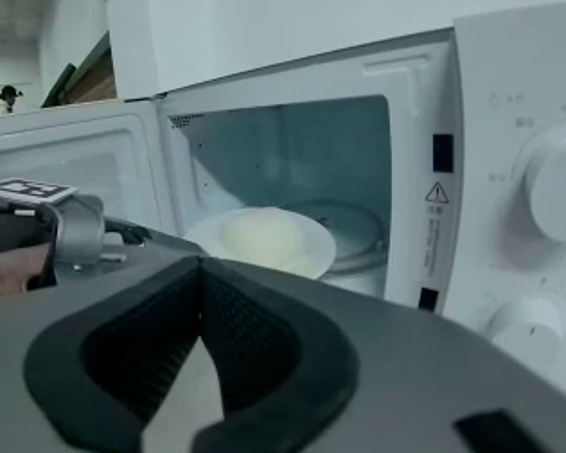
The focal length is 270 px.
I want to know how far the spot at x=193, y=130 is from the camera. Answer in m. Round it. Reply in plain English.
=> Estimated at 0.36 m.
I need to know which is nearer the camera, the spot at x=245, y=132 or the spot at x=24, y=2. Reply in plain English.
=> The spot at x=245, y=132, it seems.
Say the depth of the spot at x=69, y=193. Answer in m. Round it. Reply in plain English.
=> Somewhere near 0.16 m.
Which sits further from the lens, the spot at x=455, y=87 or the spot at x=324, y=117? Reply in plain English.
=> It would be the spot at x=324, y=117.
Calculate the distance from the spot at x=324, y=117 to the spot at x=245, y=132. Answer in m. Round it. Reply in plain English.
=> It's about 0.15 m.
